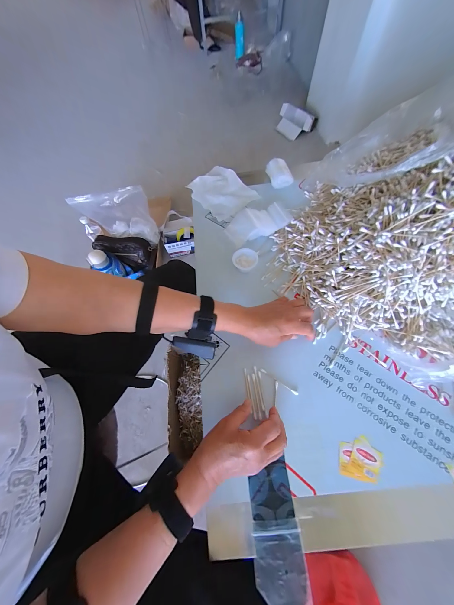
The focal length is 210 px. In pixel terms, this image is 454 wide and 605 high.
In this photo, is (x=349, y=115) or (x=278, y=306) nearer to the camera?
(x=278, y=306)

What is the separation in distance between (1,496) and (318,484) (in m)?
0.36

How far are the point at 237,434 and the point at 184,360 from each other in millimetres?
571

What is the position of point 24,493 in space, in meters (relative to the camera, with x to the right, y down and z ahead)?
(-0.161, 0.152, 0.166)

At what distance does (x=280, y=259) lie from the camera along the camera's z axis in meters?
0.47

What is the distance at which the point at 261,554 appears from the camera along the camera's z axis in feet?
0.92

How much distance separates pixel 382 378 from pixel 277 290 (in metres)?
0.24

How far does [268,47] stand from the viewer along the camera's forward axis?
1.82 meters

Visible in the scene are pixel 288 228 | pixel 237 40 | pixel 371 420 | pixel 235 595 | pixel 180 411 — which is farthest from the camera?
pixel 237 40

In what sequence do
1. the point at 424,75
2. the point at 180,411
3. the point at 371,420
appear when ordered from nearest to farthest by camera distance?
the point at 371,420 < the point at 180,411 < the point at 424,75

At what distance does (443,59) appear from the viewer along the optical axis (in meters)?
1.14

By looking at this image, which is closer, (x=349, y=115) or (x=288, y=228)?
(x=288, y=228)

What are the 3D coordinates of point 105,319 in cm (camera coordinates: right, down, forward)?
(-15.7, 2.2, 27.0)

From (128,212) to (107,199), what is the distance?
101 mm

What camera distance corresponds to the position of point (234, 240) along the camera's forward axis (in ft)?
1.60

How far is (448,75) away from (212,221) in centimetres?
182.7

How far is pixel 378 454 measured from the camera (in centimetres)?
31.6

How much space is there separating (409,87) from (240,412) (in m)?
2.06

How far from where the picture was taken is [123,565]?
20.6cm

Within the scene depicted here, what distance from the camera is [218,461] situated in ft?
0.87

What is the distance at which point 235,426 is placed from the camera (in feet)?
0.95

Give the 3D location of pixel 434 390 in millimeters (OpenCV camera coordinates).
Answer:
(343, 146, 346)

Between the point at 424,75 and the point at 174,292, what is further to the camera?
the point at 424,75
